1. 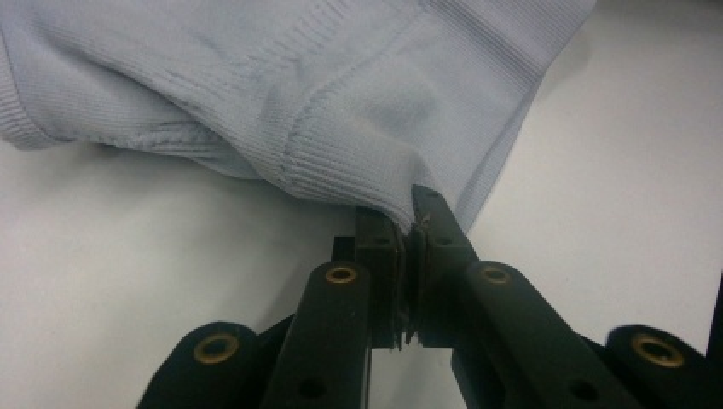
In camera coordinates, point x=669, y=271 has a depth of 132 mm.
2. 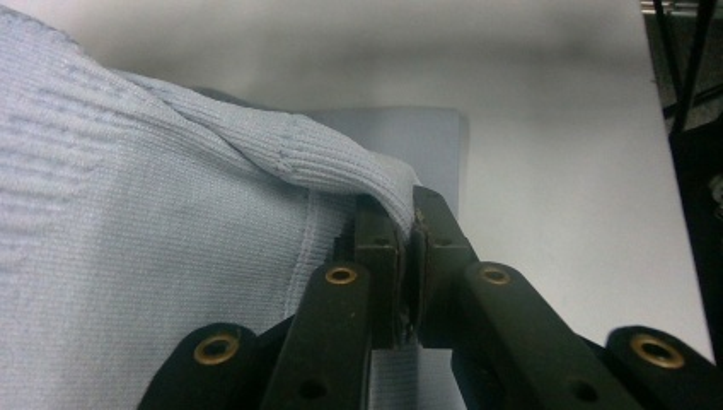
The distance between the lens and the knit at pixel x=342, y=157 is 99 mm.
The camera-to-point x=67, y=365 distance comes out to 108 mm.
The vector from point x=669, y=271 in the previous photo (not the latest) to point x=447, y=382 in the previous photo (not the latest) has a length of 92 mm.
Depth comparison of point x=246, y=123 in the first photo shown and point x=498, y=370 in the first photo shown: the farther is point x=246, y=123 in the first photo shown.
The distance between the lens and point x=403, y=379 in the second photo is 106 mm.
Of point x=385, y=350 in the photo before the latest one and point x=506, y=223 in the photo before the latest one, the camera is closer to point x=385, y=350 in the photo before the latest one.
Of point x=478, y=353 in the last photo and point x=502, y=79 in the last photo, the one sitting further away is point x=502, y=79 in the last photo.
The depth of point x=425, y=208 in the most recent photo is 101 mm.
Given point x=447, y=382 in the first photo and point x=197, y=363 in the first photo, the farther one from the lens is point x=447, y=382 in the first photo.
